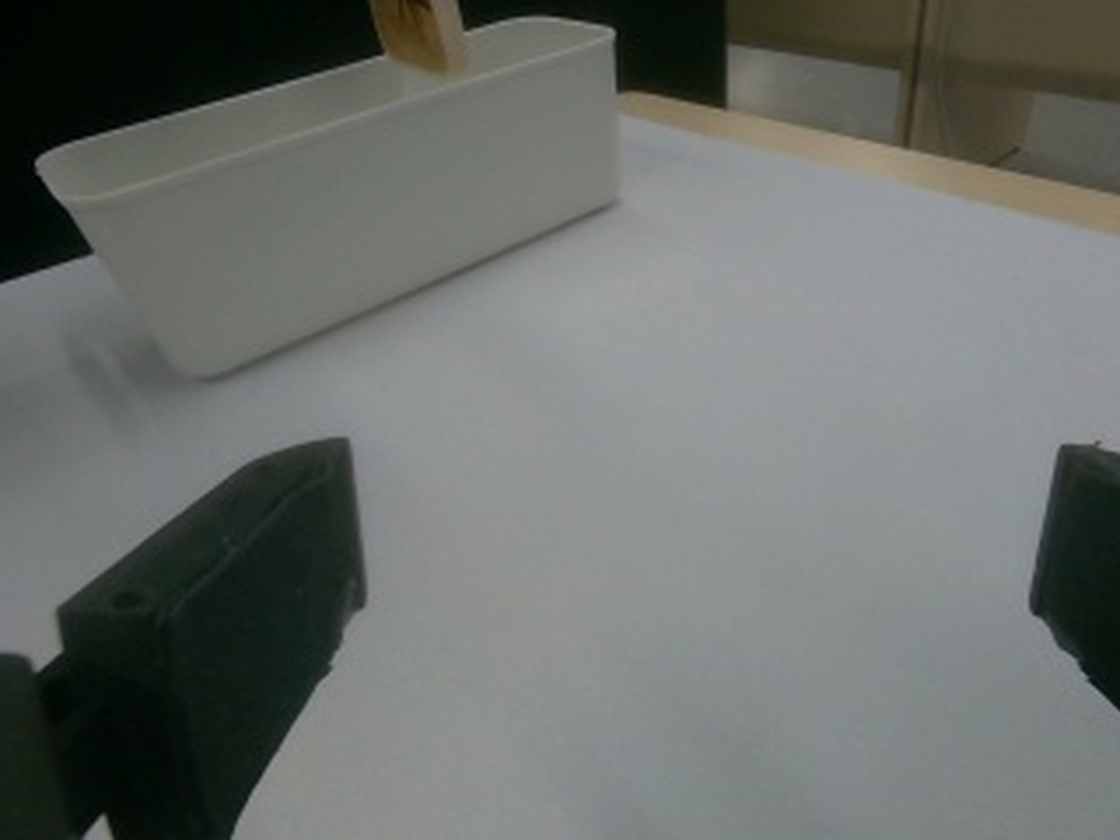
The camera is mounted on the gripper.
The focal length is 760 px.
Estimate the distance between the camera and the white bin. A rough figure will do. 13 inches
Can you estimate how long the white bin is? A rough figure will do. 10 inches
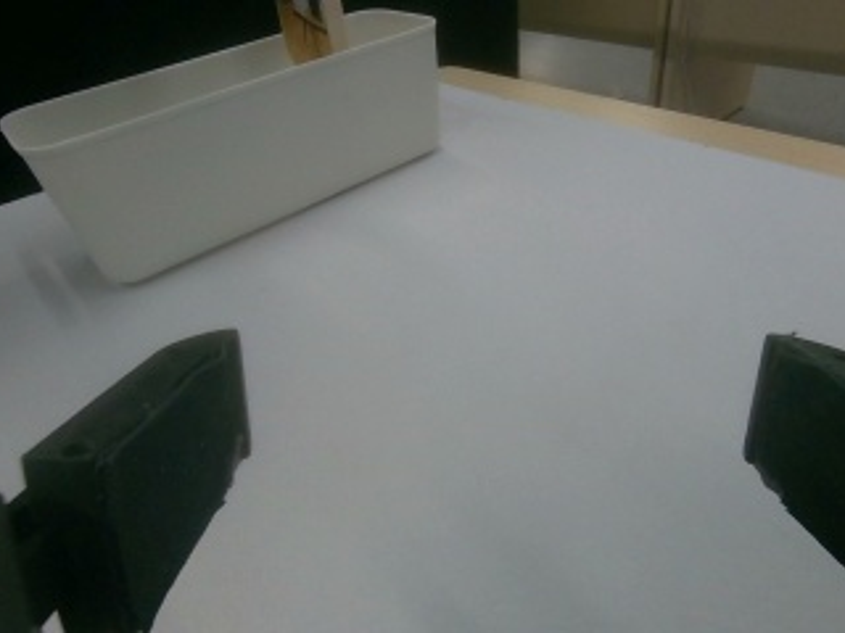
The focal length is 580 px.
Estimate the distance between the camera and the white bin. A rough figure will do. 13 inches
